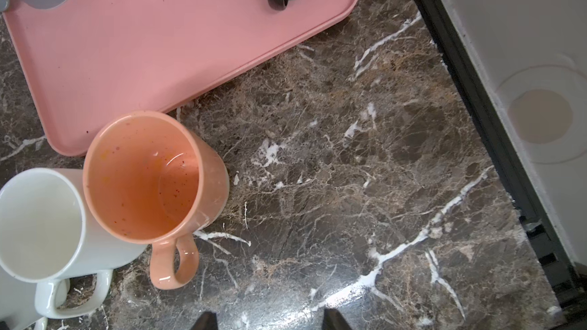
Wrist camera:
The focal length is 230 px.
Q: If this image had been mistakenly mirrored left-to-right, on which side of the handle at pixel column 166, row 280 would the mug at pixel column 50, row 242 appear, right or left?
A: Right
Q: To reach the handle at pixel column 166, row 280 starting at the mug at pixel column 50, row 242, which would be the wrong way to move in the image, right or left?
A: Left
